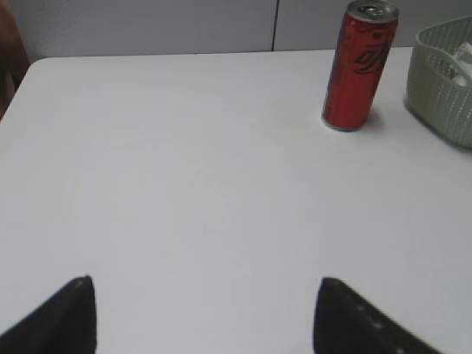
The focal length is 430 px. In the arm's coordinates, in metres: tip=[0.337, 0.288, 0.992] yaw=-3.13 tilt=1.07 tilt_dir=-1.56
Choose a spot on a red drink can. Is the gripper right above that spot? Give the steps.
Red drink can: at (368, 28)
Where the gripper would land: below the image
Gap right in the image: about 0.171 m
Gap up in the image: about 0.363 m
Image right, in the arm's axes = (cos(yaw), sin(yaw)) = (cos(-3.13), sin(-3.13)) = (-1.000, -0.012)
Image up, in the arm's axes = (-sin(yaw), cos(yaw)) = (0.012, -1.000)
Move = gap right * image right + gap up * image up = 0.171 * (-1.000, -0.012) + 0.363 * (0.012, -1.000) = (-0.167, -0.365) m
Goal = tip + move = (0.337, 0.288) + (-0.167, -0.365) = (0.170, -0.077) m
Length of the move = sqrt((-0.167)^2 + (-0.365)^2) = 0.401 m
Lined up (within 0.02 m)? 0.401 >= 0.02, so no
